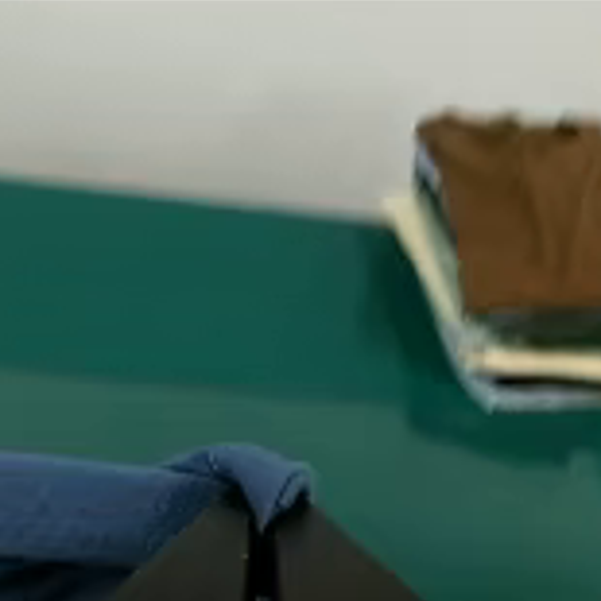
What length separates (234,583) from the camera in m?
0.12

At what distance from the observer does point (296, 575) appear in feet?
0.41

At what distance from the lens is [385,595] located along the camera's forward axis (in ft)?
0.39

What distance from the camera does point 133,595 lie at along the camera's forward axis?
11.1 cm

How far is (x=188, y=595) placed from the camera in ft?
0.37

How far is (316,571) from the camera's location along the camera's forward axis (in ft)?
0.41
